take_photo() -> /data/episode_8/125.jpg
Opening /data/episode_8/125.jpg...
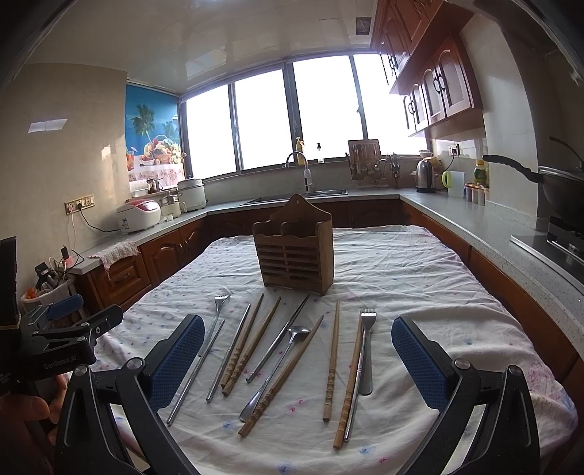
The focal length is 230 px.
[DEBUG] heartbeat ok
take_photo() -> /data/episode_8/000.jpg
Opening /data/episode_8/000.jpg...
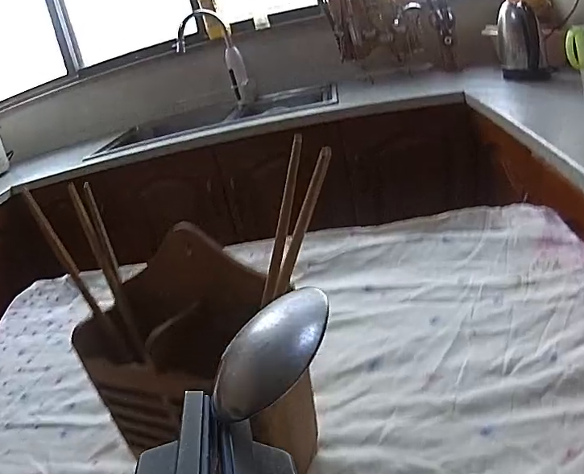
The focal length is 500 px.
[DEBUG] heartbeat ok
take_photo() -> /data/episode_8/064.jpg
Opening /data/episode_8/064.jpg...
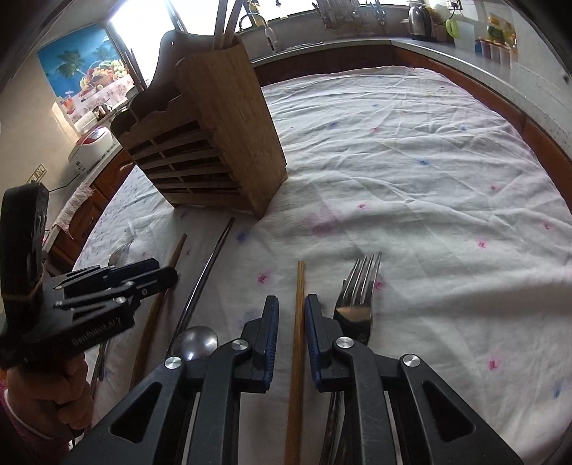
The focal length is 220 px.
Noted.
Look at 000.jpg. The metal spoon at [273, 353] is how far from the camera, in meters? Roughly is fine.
0.1m
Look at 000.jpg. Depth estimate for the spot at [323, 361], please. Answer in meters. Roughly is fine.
0.5m
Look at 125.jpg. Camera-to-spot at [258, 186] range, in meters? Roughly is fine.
2.1m
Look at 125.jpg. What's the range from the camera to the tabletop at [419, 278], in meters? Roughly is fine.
0.4m
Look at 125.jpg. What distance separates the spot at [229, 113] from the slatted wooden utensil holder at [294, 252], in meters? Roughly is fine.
2.3m
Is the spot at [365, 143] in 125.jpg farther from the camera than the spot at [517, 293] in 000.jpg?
Yes
